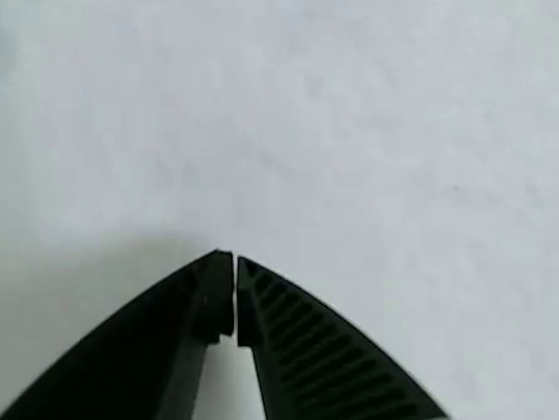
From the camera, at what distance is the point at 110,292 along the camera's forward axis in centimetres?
14.2

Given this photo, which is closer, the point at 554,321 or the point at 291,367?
the point at 291,367

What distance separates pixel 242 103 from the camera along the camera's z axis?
14.5 cm

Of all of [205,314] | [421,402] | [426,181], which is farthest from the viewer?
[426,181]

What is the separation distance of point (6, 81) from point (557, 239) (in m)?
0.144

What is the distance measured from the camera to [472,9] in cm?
14.4

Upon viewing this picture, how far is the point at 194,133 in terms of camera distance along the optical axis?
145 millimetres

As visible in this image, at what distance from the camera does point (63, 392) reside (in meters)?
0.089

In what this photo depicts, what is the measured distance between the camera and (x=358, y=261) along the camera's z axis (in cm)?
13.9

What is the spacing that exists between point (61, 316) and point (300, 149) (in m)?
0.073

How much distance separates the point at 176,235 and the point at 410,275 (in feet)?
0.190

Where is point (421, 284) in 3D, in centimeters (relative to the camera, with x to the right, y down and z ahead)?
(3.4, 1.8, 13.8)

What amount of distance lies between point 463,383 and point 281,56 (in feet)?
0.297

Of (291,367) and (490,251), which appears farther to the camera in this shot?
(490,251)

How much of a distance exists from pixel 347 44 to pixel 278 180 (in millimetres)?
39

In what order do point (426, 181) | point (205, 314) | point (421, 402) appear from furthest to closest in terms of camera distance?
point (426, 181) > point (205, 314) > point (421, 402)

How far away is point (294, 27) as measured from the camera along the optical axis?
146mm

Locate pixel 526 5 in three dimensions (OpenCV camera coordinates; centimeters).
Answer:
(6.2, -5.1, 14.3)

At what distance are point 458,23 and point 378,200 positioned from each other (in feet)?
0.161

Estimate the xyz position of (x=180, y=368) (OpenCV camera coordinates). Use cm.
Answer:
(-1.7, 2.7, 9.9)

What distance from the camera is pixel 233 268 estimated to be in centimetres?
13.1

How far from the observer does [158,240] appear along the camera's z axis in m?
0.142
